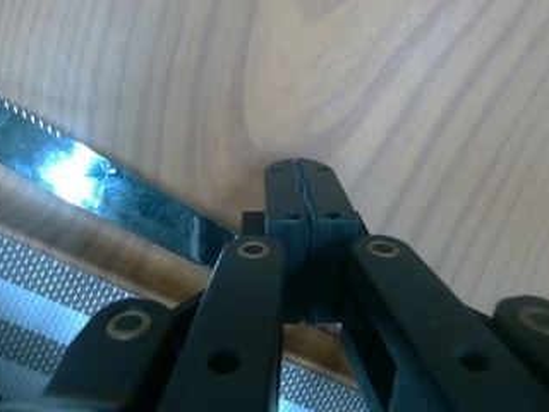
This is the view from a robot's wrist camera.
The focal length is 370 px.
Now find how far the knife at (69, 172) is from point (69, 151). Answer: approximately 0.6cm
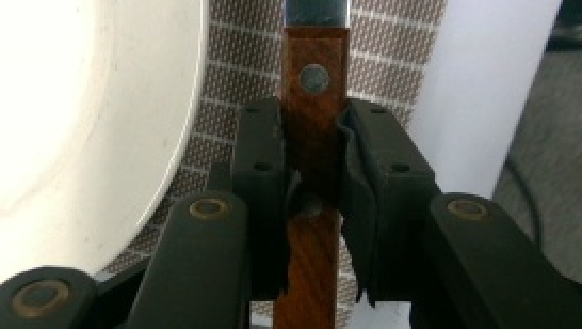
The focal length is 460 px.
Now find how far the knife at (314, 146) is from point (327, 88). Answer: approximately 1.3cm
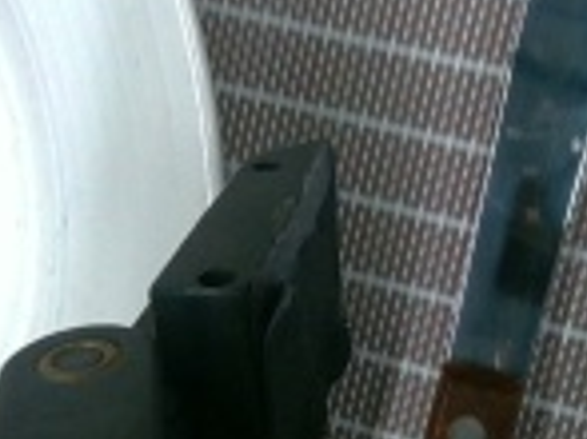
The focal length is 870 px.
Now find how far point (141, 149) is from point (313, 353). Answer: approximately 4.5cm
